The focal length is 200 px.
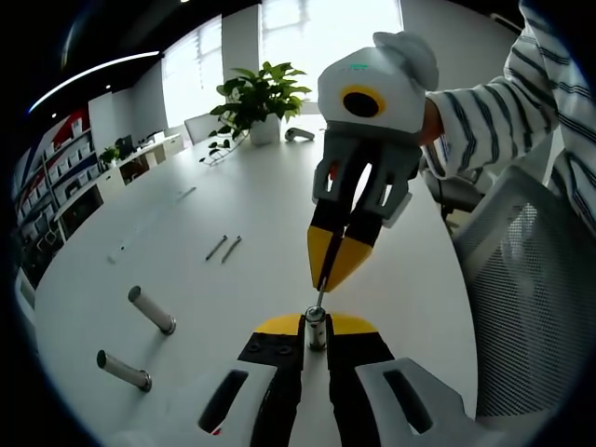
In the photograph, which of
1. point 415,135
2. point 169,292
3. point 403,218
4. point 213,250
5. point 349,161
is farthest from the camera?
point 403,218

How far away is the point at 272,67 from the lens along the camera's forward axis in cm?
56.1

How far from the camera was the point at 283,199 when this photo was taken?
0.36 meters

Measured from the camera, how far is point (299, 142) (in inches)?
29.06

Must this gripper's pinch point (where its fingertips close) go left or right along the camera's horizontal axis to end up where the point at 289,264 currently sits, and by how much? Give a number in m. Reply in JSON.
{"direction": "left", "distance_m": 0.031}

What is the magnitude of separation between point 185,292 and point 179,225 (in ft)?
0.56

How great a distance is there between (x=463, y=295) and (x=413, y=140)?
0.627 feet

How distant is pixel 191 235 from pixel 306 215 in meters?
0.20

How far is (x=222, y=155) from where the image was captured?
65.9 centimetres

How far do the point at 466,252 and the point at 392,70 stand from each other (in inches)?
10.75

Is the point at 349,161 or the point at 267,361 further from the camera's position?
the point at 349,161

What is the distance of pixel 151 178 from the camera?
0.60 metres

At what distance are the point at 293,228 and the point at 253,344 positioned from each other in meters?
0.23

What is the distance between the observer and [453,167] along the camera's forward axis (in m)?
0.17

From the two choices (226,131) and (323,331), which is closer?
(323,331)

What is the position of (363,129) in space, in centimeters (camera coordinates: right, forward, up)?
(3.8, 13.0, 7.2)

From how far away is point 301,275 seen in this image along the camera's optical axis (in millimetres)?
224

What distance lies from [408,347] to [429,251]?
0.14m

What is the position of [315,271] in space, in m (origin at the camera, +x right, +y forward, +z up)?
(0.003, 0.148, -0.033)

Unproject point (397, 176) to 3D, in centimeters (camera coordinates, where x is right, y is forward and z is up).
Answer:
(6.4, 13.5, 3.8)

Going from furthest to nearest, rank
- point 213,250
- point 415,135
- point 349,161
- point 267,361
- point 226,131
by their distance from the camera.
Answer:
1. point 226,131
2. point 213,250
3. point 349,161
4. point 415,135
5. point 267,361

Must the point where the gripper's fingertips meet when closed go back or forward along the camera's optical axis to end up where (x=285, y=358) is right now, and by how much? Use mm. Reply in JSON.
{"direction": "back", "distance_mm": 50}

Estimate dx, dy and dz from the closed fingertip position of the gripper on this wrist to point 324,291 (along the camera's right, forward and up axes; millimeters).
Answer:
(6, 30, 10)

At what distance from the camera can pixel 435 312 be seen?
169 millimetres

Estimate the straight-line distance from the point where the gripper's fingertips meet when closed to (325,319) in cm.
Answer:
0.6

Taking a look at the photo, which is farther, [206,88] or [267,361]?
[206,88]

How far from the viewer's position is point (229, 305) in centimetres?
19.0
